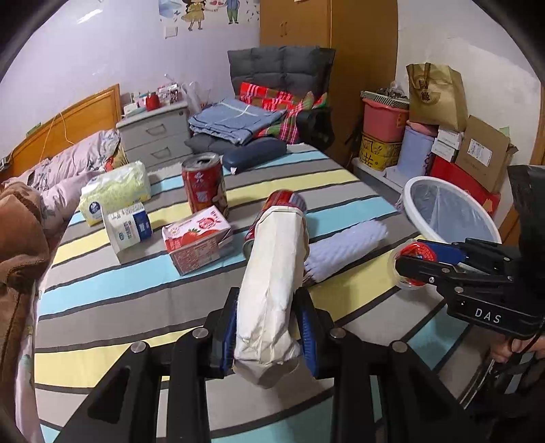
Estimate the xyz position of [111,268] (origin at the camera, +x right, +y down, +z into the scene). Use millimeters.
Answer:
(-202, 37, 208)

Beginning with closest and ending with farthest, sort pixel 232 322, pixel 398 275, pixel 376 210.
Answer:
pixel 232 322
pixel 398 275
pixel 376 210

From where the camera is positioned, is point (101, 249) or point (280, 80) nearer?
point (101, 249)

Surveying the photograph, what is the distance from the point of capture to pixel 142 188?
0.953ft

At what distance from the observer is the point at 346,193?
32.0cm

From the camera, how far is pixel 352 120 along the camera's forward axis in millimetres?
939

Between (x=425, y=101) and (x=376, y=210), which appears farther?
(x=425, y=101)

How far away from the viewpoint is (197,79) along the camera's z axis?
1.032 metres

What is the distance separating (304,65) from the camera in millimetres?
588

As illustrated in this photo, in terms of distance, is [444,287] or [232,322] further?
[444,287]

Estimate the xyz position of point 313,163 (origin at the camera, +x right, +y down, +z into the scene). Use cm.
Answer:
(8.9, -15.3, 40.0)

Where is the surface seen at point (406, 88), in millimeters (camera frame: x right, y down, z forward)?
(767, -846, 761)

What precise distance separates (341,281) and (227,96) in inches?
56.96

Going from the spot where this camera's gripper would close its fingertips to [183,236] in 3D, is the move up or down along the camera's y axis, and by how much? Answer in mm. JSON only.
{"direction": "up", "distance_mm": 37}

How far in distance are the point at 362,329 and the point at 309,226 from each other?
0.470 ft

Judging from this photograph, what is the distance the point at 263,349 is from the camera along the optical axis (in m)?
0.075

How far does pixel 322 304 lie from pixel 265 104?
0.843 metres

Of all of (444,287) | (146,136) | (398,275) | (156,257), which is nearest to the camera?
(444,287)

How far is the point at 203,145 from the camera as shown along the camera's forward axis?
0.675 meters

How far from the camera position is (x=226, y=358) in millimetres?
66

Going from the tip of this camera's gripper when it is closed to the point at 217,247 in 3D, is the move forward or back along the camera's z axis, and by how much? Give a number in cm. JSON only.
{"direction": "forward", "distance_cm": 8.2}

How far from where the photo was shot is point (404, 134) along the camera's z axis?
0.813 meters

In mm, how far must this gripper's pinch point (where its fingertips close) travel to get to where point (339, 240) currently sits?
96

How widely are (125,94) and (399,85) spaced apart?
1710 mm

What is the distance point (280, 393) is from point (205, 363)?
0.102 m

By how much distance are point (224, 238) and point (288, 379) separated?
0.147 m

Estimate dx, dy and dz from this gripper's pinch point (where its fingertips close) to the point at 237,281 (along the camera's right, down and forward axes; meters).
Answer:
(-0.032, 0.008, 0.074)
